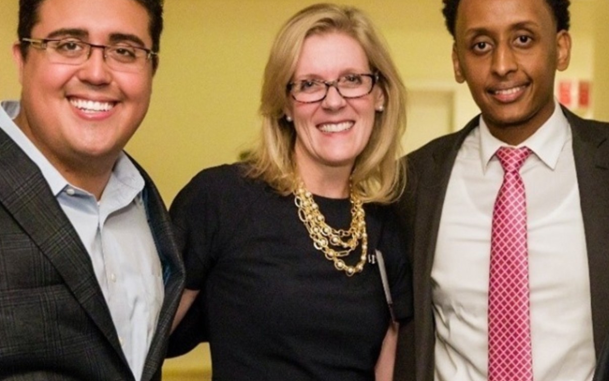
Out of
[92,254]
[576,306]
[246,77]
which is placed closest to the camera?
[92,254]

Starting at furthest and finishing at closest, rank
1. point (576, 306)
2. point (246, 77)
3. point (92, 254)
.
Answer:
point (246, 77)
point (576, 306)
point (92, 254)

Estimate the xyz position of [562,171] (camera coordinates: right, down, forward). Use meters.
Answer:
(0.60, -0.04, 2.21)

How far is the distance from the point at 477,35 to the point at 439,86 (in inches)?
181

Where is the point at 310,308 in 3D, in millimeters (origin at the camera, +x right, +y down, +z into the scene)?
(13, 266, 2150)

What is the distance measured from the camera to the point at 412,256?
2.35m

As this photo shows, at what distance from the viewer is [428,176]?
238 centimetres

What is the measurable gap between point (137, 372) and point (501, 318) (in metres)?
0.82

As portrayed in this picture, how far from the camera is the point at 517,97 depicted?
86.7 inches

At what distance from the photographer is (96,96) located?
1774 millimetres

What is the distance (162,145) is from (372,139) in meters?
4.24

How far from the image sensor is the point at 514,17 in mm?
2203

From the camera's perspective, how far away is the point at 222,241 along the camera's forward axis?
87.1 inches

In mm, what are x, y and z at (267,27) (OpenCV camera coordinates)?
(-252, -1117, 6515)

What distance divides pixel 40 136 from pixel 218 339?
0.69 metres

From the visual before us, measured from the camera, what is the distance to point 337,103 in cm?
220

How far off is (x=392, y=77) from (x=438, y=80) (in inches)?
179

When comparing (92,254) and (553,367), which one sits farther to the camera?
(553,367)

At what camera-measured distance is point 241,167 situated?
7.55 feet

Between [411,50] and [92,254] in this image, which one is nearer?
[92,254]

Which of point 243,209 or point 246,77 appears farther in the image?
point 246,77

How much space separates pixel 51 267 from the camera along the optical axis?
166 cm

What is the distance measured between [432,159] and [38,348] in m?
1.16
